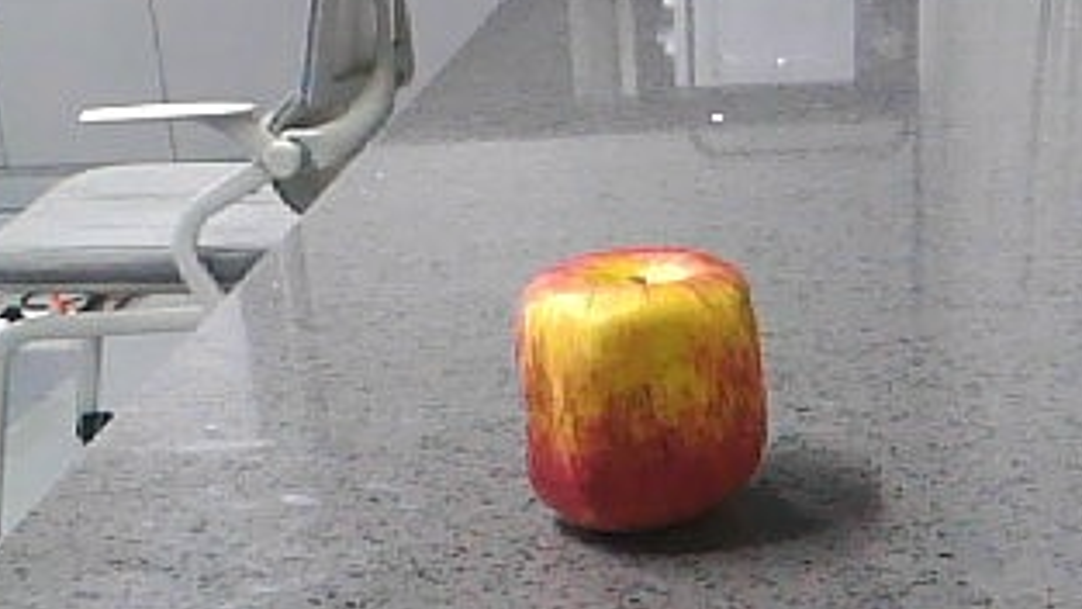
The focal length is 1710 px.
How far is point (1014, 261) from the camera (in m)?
0.634
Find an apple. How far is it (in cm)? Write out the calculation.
Position in the image: (641, 333)
Edge pixels: (630, 252), (656, 527)
Size in pixels = √((656 - 630)² + (527 - 252)²) = 276 px
Physical size ≈ 7.3 cm
Depth = focal length · physical size / size in pixels = 1710 · 7.3 / 276 = 45.2 cm
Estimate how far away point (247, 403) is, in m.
0.540
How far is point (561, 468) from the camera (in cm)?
42.7
